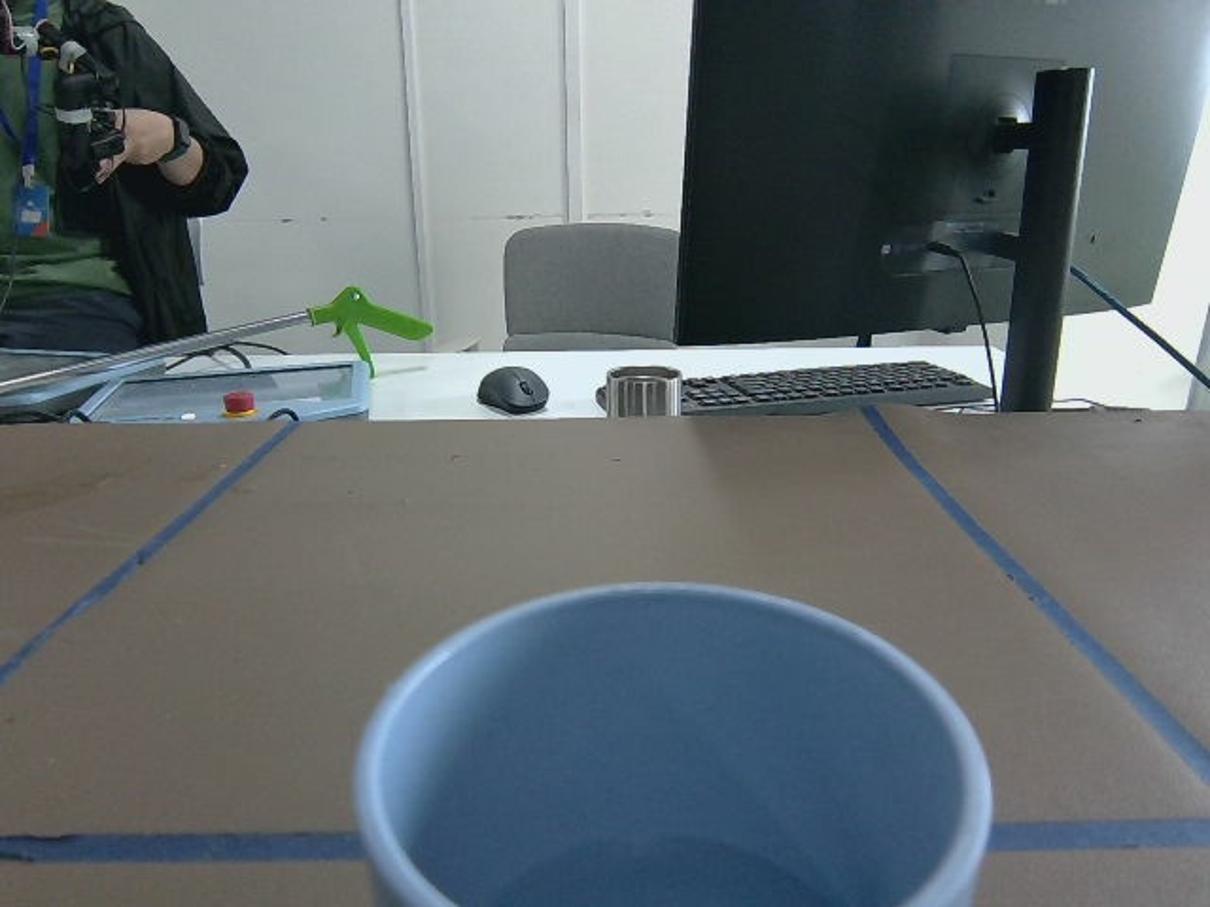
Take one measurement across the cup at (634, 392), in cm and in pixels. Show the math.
Actual size ≈ 5.5 cm
Opposite edges: (605, 392), (679, 392)
Size in pixels = 679 − 605 = 74 px
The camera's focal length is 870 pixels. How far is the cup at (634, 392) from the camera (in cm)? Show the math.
Depth = focal length × actual size / size in pixels = 870 × 5.5 / 74 = 64.7 cm
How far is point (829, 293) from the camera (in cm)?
69.7
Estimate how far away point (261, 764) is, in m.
0.27
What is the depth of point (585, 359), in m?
1.24
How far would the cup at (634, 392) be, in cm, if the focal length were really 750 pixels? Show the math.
Depth = focal length × actual size / size in pixels = 750 × 5.5 / 74 = 55.7 cm
